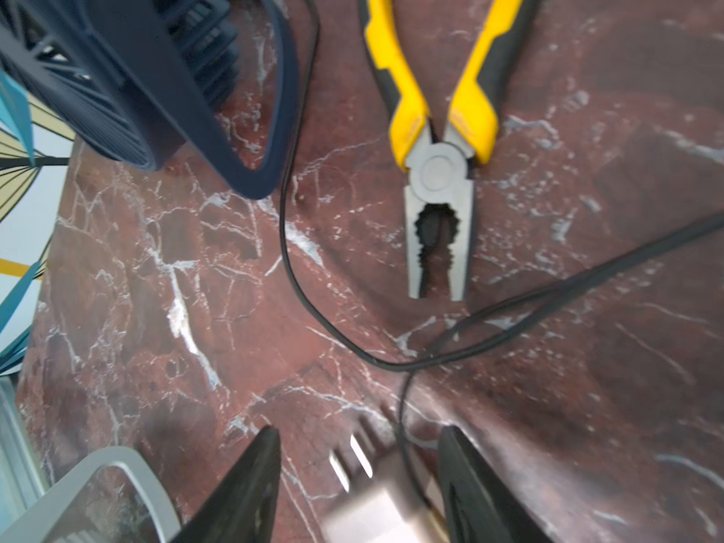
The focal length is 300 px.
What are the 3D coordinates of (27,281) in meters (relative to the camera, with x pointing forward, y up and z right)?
(0.358, -0.011, -0.400)

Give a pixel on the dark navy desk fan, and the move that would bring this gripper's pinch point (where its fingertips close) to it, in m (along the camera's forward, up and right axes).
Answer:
(142, 71), offset (0.005, 0.113, -0.074)

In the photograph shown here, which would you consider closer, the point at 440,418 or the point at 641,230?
the point at 641,230

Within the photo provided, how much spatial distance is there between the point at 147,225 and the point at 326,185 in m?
0.163

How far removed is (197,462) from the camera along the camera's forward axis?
19.6cm

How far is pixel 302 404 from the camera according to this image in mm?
158

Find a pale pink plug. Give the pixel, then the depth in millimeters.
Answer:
(377, 498), 138 millimeters

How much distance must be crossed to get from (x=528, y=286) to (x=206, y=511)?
0.368 feet

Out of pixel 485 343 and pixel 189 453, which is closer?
pixel 485 343

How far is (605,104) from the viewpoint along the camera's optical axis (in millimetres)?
102

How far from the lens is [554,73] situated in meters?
0.108

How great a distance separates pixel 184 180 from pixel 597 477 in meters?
0.257

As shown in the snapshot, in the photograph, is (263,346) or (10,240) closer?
(263,346)

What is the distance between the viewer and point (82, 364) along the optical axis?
0.898ft

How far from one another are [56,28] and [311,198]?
100 millimetres

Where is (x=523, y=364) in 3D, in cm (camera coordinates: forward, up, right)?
(11.2, -3.1, 5.9)

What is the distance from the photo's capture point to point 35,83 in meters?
0.144

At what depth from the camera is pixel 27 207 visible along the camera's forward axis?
0.330m

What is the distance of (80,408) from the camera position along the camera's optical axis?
0.896ft
